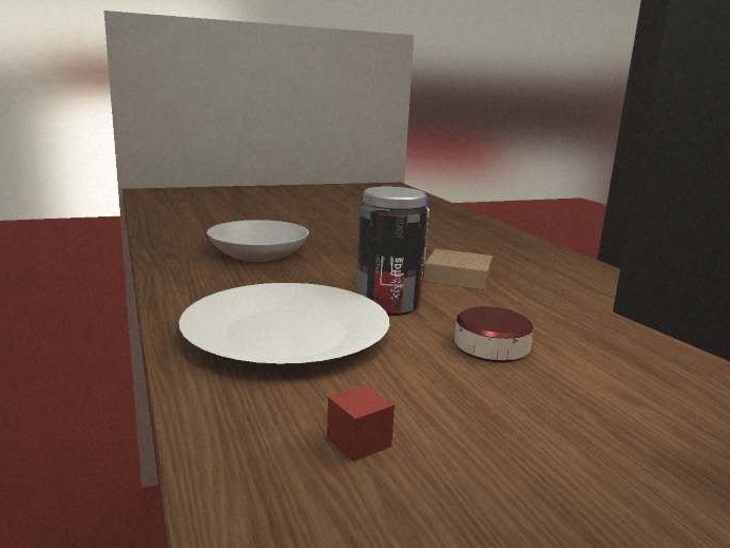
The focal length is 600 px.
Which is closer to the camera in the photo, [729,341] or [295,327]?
[729,341]

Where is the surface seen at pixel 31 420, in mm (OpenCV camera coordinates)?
(-1131, 496, 2039)

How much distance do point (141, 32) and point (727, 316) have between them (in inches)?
54.60

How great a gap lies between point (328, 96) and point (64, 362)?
5.360 ft

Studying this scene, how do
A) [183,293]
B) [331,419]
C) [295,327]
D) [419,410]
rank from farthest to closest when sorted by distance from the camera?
[183,293] → [295,327] → [419,410] → [331,419]

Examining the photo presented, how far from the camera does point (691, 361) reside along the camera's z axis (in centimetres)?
67.2

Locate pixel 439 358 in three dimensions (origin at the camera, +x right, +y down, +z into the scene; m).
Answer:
(0.081, 0.091, 0.651)

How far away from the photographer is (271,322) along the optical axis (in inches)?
28.12

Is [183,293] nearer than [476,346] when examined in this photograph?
No

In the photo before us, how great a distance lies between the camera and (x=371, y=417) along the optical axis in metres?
0.469

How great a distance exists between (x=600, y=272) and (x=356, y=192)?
74.3 centimetres

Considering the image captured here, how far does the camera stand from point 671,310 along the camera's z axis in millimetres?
406

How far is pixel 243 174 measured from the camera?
1575mm

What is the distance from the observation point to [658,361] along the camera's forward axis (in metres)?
0.669

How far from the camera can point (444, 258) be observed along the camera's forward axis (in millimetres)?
914

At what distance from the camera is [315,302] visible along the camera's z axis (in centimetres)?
76.7

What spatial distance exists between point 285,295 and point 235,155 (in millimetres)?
877
